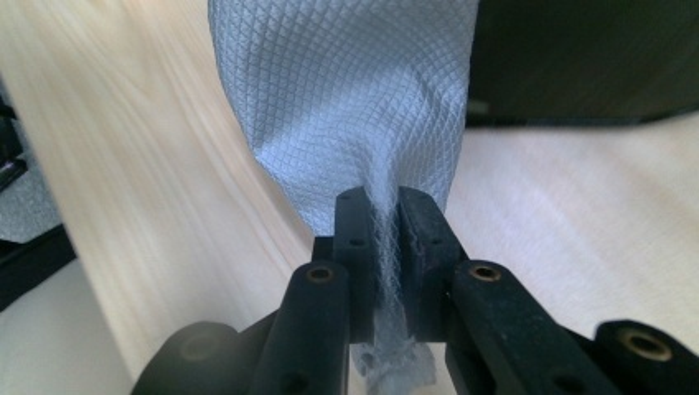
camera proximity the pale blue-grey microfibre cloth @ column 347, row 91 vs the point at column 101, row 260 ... The pale blue-grey microfibre cloth @ column 347, row 91
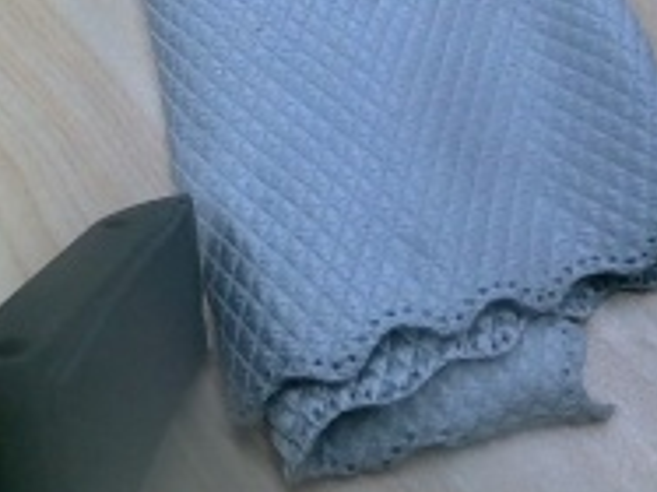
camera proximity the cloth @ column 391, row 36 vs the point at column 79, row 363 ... The point at column 79, row 363
